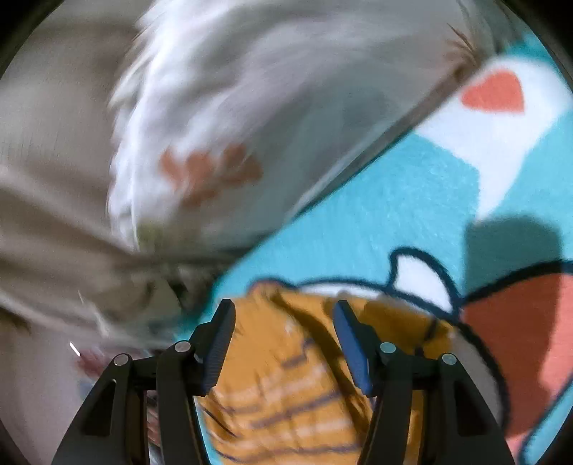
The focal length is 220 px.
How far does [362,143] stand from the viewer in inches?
6.07

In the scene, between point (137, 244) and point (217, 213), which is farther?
point (137, 244)

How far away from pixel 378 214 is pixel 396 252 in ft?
0.109

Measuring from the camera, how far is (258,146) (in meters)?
0.140

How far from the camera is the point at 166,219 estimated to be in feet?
0.632

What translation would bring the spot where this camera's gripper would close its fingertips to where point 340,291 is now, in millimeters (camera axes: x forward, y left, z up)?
(45, -46, -1)

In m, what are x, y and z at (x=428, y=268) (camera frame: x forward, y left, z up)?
(0.119, -0.093, -0.015)

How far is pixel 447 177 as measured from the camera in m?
0.110

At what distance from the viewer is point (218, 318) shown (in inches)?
3.73

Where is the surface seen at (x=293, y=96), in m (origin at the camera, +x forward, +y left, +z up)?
(0.109, -0.006, 0.089)

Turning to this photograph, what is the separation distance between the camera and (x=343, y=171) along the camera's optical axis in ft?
0.592

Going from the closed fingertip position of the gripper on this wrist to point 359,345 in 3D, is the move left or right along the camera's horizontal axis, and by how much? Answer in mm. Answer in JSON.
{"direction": "right", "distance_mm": 29}

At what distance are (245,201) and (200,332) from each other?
0.136 metres

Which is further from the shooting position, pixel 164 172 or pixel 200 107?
pixel 164 172

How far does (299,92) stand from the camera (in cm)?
10.8

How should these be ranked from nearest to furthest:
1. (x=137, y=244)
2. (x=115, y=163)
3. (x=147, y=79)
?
(x=147, y=79), (x=115, y=163), (x=137, y=244)

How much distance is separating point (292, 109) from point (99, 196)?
243 mm

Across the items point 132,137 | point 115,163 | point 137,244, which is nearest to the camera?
point 132,137

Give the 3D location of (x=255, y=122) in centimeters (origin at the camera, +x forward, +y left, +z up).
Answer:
(12.2, 1.8, 7.7)

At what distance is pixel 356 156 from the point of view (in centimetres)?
16.7

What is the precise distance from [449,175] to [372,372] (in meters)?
0.128

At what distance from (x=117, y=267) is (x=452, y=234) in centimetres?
45.5

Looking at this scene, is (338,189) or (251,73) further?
(338,189)

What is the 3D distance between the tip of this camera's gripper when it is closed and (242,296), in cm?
18.8

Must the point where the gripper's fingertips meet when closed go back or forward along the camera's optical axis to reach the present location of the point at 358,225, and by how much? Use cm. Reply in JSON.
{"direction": "forward", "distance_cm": 4.1}

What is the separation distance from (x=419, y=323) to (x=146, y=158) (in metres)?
0.225

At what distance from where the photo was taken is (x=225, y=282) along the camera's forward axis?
0.364 meters
